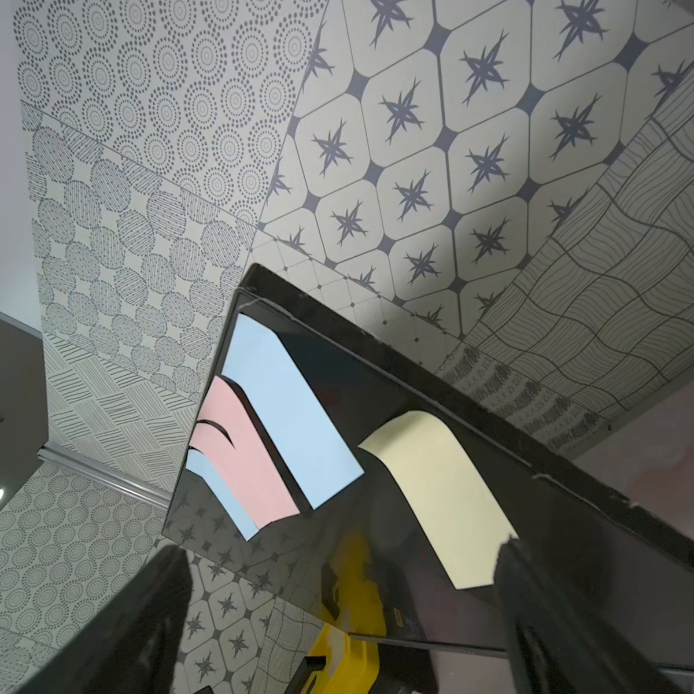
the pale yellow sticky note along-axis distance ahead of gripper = 2.9 inches.
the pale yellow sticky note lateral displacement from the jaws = 1.3 inches to the right.
